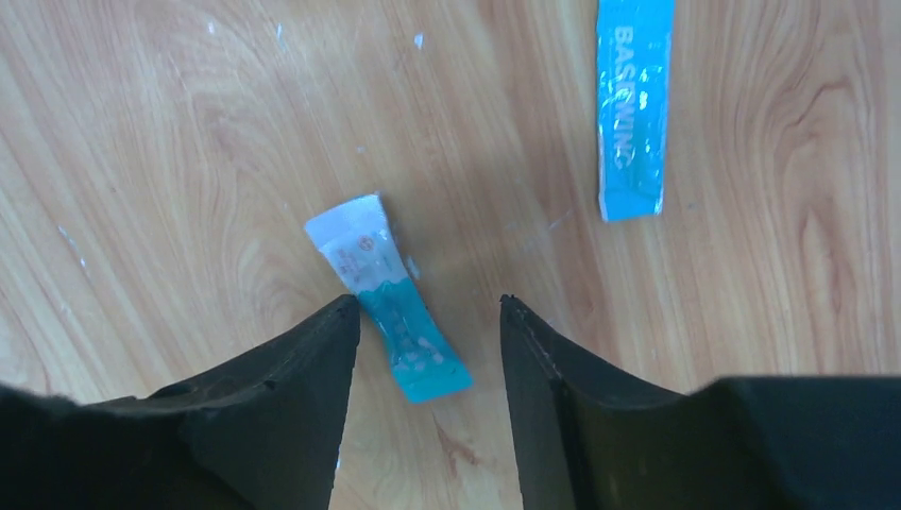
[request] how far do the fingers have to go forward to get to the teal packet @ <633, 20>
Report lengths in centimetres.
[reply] 6 cm
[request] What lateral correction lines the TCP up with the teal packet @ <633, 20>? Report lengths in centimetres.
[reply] Right: 6 cm
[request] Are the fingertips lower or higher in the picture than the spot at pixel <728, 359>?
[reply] Higher
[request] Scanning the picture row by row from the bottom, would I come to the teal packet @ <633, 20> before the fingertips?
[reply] No
